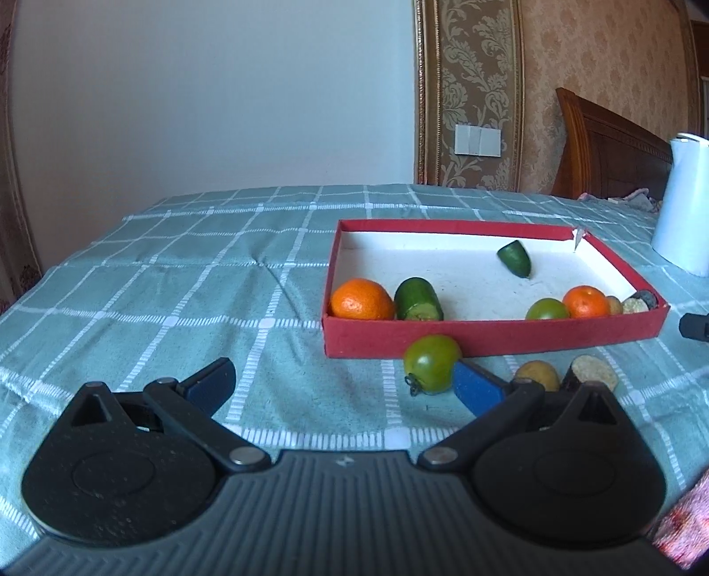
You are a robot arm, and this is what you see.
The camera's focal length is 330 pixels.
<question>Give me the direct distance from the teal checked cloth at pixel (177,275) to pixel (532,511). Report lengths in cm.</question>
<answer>Somewhere around 35.7 centimetres.</answer>
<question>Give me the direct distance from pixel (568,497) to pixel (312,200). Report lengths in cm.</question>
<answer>Somewhere around 56.6 centimetres.</answer>
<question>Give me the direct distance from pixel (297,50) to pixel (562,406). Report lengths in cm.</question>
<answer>Somewhere around 90.8 centimetres.</answer>
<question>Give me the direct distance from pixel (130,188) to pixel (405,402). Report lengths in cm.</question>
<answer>Somewhere around 92.1 centimetres.</answer>
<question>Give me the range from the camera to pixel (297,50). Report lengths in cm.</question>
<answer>Approximately 70.1 centimetres.</answer>
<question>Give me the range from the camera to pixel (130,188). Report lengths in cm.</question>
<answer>Depth: 76.2 centimetres.</answer>
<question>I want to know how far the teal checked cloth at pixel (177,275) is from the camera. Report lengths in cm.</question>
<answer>Roughly 32.3 centimetres from the viewpoint.</answer>
